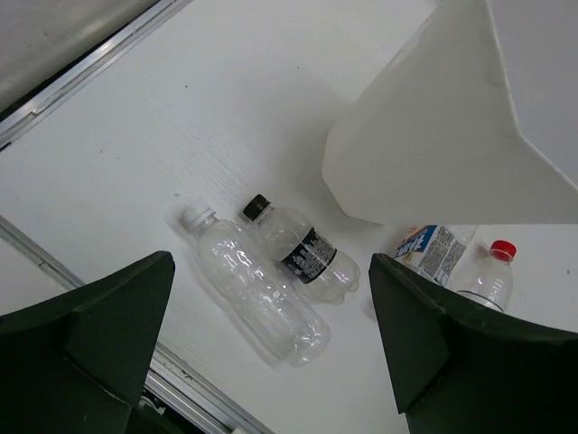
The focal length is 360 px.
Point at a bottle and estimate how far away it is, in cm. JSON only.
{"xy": [328, 273], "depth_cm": 39.4}
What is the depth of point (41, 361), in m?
0.071
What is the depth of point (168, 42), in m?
0.428
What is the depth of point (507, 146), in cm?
20.3
